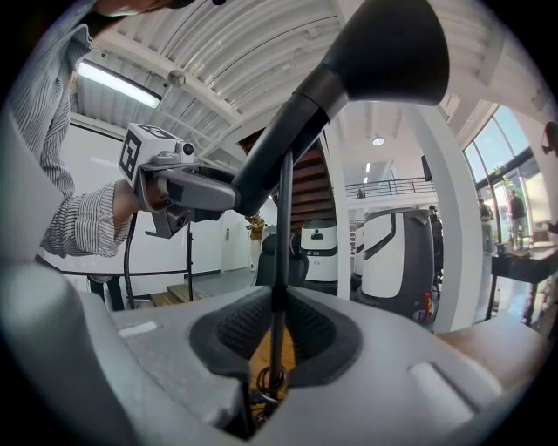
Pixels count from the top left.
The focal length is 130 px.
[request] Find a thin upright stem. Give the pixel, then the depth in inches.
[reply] (281, 235), 4.3 in
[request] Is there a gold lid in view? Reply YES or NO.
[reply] NO
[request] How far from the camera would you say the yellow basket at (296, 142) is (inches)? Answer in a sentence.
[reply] This photo doesn't show any yellow basket.
